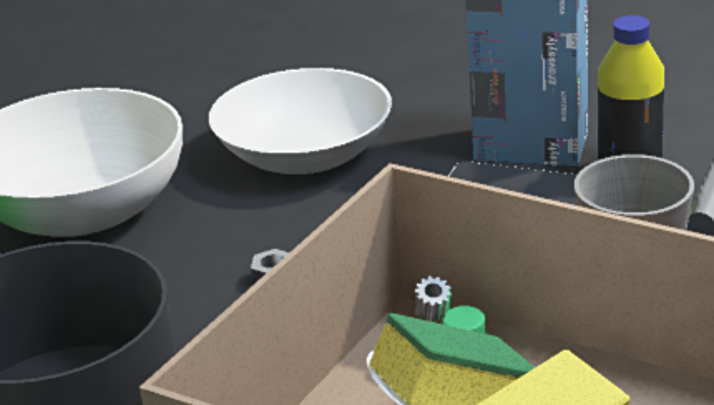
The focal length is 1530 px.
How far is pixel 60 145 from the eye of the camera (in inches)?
55.91

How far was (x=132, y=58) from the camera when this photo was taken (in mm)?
1635

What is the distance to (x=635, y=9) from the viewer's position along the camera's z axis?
5.396 ft

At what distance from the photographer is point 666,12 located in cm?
163.1

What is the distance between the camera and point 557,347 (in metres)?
1.128

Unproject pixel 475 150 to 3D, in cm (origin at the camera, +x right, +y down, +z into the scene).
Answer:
(10.7, -4.7, 138.0)

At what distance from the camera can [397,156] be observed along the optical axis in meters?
1.405

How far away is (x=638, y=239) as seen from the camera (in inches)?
41.48

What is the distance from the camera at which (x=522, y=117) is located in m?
1.351

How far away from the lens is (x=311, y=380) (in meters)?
1.106
